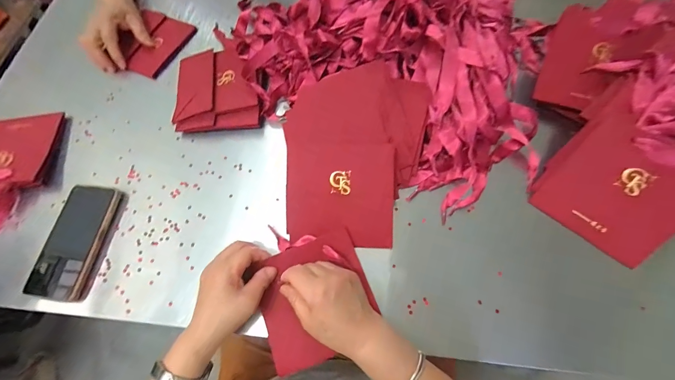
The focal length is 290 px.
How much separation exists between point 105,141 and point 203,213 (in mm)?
237

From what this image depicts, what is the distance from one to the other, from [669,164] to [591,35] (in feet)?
0.71

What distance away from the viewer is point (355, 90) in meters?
0.41

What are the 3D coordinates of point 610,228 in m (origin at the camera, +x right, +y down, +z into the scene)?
(0.350, 0.049, 0.365)

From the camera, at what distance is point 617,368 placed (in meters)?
0.46

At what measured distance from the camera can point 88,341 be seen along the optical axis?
3.562 feet

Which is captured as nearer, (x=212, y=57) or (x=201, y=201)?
(x=201, y=201)

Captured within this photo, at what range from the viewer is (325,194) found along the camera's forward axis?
1.267 feet

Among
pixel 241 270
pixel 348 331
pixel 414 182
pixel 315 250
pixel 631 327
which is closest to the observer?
pixel 348 331

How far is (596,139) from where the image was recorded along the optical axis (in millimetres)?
364

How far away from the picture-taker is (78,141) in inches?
18.99

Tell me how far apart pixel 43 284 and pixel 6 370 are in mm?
1001

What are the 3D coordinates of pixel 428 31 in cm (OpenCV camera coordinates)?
(12.9, -22.6, 40.6)

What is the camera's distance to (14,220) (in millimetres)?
443

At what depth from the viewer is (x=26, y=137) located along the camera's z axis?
18.87 inches

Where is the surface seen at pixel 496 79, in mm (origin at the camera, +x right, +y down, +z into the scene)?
(219, -152, 393)

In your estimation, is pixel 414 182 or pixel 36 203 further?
pixel 36 203

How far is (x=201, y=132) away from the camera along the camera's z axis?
1.560 feet

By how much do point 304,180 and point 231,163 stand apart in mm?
144

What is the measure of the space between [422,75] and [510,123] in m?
0.15

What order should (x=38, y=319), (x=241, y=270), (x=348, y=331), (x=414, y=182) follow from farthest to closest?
(x=38, y=319)
(x=414, y=182)
(x=241, y=270)
(x=348, y=331)

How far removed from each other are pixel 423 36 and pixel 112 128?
52.7 cm

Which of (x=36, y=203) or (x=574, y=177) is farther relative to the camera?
(x=36, y=203)
